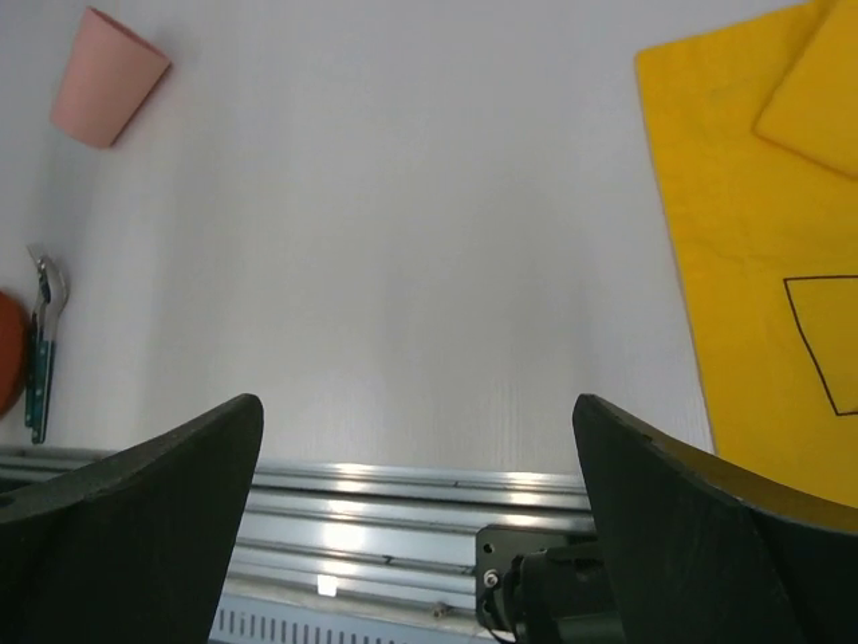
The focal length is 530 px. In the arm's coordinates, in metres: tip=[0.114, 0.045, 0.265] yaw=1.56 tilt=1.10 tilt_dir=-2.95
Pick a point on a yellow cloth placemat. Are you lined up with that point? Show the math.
Yellow cloth placemat: at (760, 218)
Where the gripper would land if lowered straight down: (548, 416)
Gap right in the picture ≈ 0.149 m
Gap up in the picture ≈ 0.131 m
Picture right, in the arm's axes = (cos(yaw), sin(yaw)) = (cos(1.56), sin(1.56)) = (0.011, 1.000)
Picture up, in the arm's axes = (-sin(yaw), cos(yaw)) = (-1.000, 0.011)
Move = gap right * picture right + gap up * picture up = 0.149 * (0.011, 1.000) + 0.131 * (-1.000, 0.011) = (-0.129, 0.150) m
Goal = tip + move = (0.114, 0.045) + (-0.129, 0.150) = (-0.015, 0.195) m
Length of the move = sqrt((-0.129)^2 + 0.150^2) = 0.198 m
Lined up (within 0.02 m)? 0.198 >= 0.02, so no
